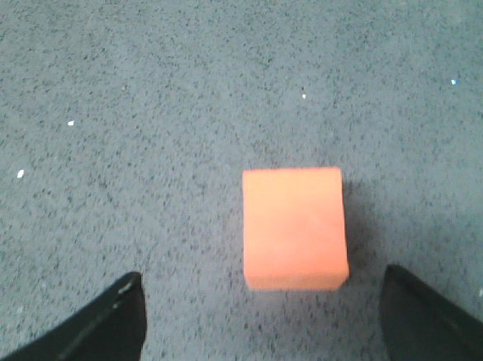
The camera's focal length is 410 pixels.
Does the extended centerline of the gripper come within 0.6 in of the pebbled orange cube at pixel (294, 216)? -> no
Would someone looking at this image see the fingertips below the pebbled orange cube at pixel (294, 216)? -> yes
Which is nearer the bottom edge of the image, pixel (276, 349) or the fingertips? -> pixel (276, 349)
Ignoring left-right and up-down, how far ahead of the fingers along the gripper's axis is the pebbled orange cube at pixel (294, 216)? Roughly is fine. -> ~11 cm
